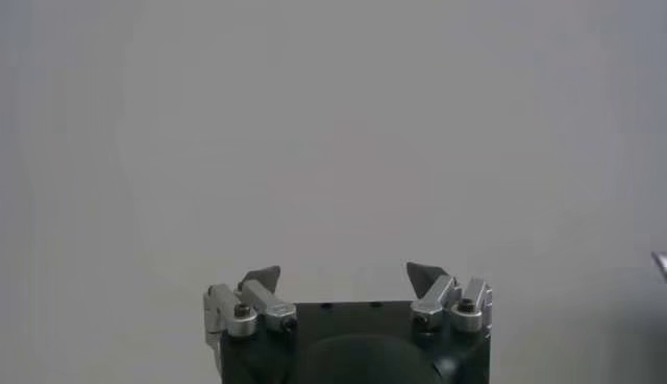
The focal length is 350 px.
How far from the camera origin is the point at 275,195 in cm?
38.1

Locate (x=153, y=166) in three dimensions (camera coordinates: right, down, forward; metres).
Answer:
(-0.198, -0.032, 0.371)

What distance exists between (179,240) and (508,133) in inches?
15.33

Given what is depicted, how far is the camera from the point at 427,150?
0.392 meters

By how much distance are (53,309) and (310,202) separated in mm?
300

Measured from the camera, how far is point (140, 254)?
0.373 metres

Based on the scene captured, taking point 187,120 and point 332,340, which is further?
point 187,120

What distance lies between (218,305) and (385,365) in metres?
0.082

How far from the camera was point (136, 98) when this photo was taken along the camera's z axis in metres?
0.369

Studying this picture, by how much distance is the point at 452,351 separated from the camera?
135 mm

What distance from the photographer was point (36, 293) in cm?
36.9

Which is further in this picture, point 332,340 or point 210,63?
point 210,63

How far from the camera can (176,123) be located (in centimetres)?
37.2

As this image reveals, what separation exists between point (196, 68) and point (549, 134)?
0.408 meters

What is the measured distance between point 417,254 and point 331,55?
9.51 inches

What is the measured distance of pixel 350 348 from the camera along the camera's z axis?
125 millimetres

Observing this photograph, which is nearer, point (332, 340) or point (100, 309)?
point (332, 340)

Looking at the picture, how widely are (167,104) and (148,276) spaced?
0.612 ft

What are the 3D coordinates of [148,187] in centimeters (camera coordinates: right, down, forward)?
(-20.4, -0.9, 37.2)

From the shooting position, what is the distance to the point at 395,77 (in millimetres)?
387

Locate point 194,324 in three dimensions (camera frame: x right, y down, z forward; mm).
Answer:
(-157, 140, 377)
